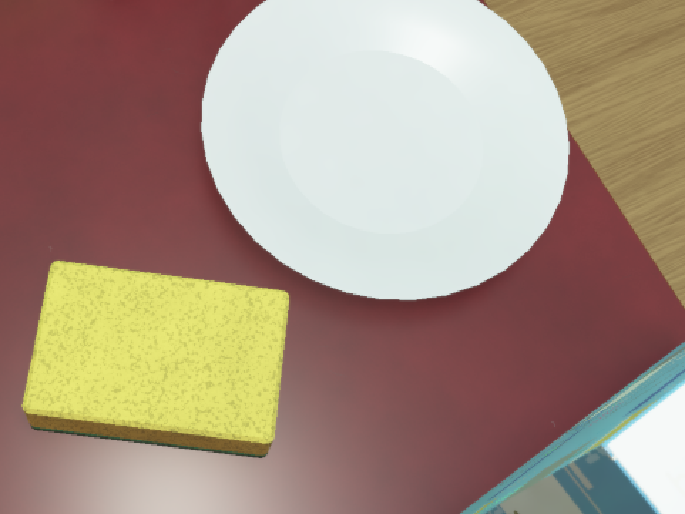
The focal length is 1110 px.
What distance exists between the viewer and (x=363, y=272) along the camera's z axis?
0.56 metres

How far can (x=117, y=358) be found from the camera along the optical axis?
1.659 feet

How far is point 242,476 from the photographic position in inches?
20.88

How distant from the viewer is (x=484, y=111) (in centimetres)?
62.0

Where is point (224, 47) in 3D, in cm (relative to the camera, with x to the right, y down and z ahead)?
(-6.4, -11.3, 59.4)

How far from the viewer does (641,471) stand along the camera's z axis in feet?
0.86

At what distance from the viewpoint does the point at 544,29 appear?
149.5 centimetres

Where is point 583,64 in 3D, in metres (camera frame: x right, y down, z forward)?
(0.319, -0.255, 1.482)

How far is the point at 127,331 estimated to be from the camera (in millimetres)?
511

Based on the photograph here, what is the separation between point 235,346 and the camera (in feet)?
1.69

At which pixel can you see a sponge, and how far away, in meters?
(157,360), 0.508 meters
